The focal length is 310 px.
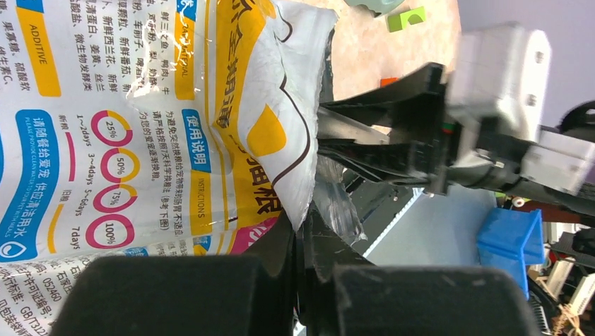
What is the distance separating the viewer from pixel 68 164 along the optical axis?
0.524ft

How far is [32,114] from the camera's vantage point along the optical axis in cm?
15.4

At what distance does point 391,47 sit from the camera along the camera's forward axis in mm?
528

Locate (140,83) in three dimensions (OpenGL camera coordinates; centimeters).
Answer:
(-8.6, 4.6, -16.7)

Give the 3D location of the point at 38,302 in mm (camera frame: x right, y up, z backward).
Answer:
(-119, -62, -140)

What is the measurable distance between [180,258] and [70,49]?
173 millimetres

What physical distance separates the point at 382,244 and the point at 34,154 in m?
0.53

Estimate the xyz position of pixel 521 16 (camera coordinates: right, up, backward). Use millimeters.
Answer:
(477, 322, -634)

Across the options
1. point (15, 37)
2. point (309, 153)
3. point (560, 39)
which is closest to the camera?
point (309, 153)

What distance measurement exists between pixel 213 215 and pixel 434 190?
0.14 metres

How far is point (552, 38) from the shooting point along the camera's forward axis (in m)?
0.62

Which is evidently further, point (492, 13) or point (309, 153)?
point (492, 13)

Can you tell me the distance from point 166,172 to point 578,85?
2.727 feet

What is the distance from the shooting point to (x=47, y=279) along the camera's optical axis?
0.14 meters

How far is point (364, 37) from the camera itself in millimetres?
482

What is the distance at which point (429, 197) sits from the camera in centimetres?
66.2

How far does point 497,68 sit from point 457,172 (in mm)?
92

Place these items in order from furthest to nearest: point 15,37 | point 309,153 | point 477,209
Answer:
point 477,209 > point 15,37 > point 309,153

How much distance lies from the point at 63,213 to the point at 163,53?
3.90 inches

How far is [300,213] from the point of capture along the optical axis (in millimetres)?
118

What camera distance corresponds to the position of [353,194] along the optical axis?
0.51 metres

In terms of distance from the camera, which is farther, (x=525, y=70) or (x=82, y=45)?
(x=82, y=45)
